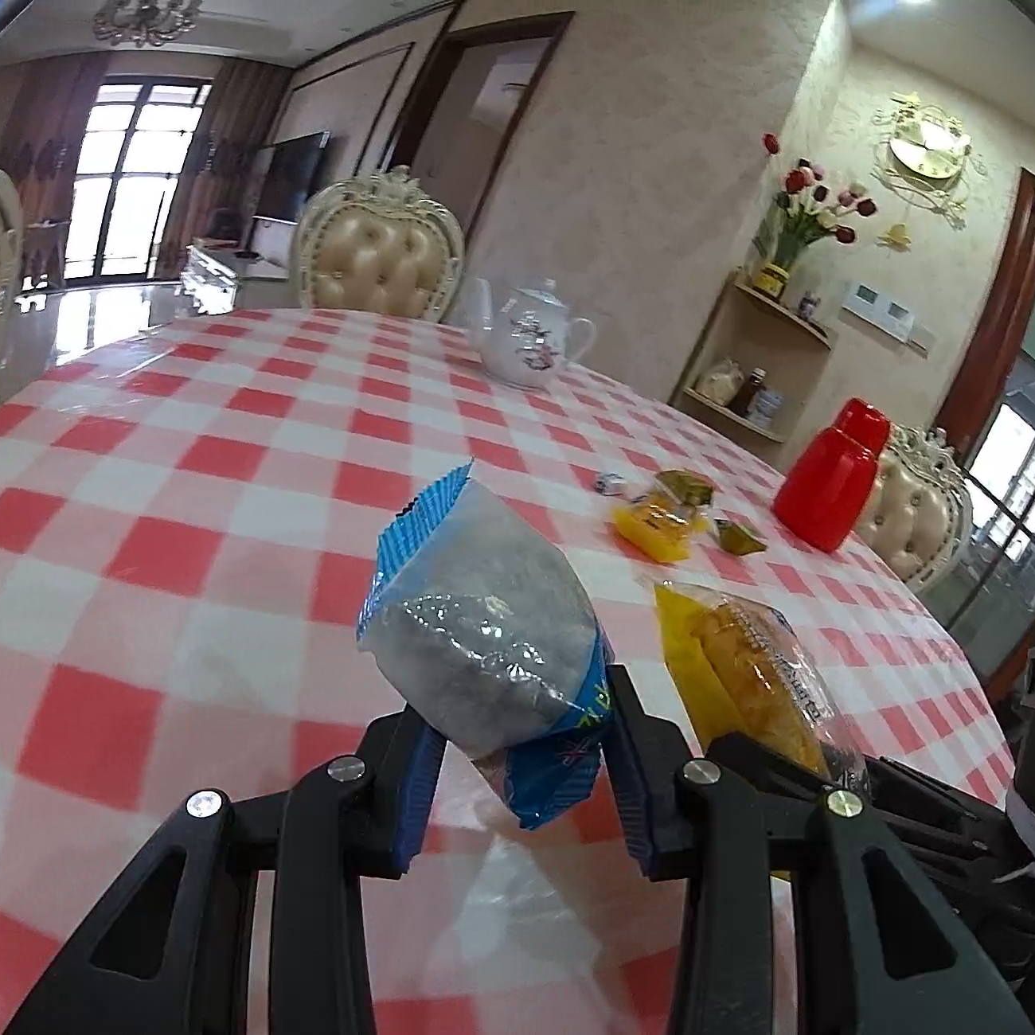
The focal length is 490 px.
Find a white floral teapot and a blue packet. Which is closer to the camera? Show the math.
White floral teapot: pixel (522, 339), depth ≈ 63.6 cm
Blue packet: pixel (478, 619), depth ≈ 9.1 cm
Comparison: 9.1 < 63.6
Closer: blue packet
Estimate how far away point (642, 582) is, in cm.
36.1
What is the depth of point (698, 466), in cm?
71.7
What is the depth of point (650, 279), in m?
1.230
